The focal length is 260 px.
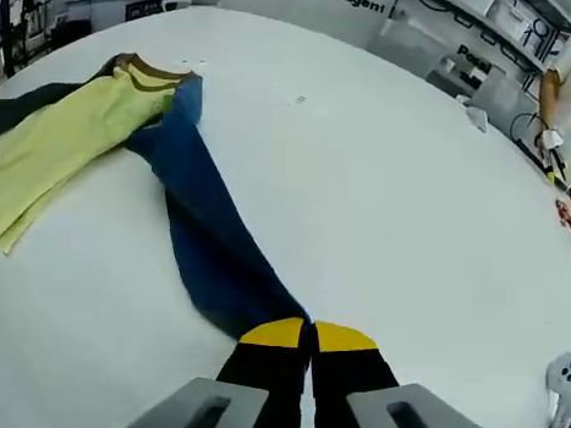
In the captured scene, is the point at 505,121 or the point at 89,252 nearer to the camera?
the point at 89,252

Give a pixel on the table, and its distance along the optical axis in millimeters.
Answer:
(411, 214), 264 millimeters

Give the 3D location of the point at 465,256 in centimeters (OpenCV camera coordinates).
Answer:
(20.7, 5.2, 24.4)

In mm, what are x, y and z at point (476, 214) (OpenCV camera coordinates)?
(274, 4, 299)

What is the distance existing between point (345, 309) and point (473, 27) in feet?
8.71

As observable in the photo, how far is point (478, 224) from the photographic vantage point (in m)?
0.29

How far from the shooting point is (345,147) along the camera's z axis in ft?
1.02

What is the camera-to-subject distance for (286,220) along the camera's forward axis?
221 millimetres

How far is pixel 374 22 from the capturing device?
177.8 centimetres

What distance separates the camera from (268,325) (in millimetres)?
97

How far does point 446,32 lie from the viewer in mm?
1542

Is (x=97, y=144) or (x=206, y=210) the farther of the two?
(x=97, y=144)

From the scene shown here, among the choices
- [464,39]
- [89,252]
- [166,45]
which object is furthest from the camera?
[464,39]

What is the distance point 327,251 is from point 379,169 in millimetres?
148

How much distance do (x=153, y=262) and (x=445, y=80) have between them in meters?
2.01

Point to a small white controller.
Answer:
(564,379)

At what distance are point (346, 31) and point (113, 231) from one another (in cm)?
256.2

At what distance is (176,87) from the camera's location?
30.9cm

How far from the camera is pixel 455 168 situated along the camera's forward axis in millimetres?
363
